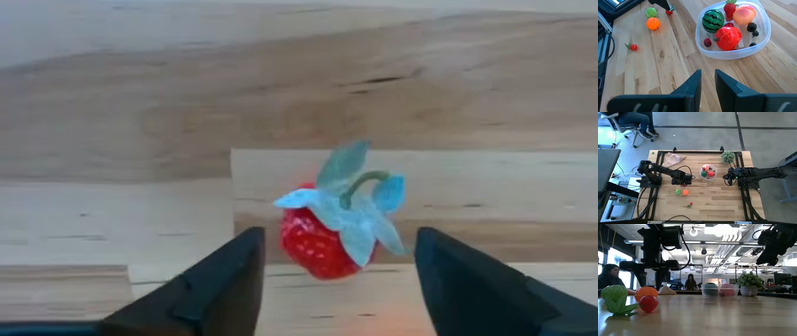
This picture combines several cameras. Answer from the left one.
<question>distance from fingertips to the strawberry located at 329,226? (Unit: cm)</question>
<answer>I estimate 1.0 cm.</answer>
